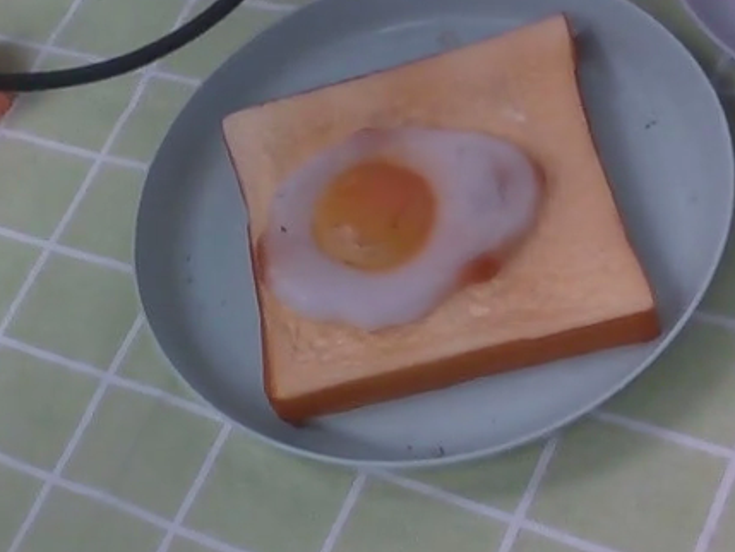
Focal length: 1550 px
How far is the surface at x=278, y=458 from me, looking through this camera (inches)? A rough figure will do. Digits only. 19
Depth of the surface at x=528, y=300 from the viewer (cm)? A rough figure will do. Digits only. 47
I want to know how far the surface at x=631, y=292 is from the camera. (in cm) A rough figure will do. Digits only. 46
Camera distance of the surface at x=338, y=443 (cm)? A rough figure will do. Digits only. 47
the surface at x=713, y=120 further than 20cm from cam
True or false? True.
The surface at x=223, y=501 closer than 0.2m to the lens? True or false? False.
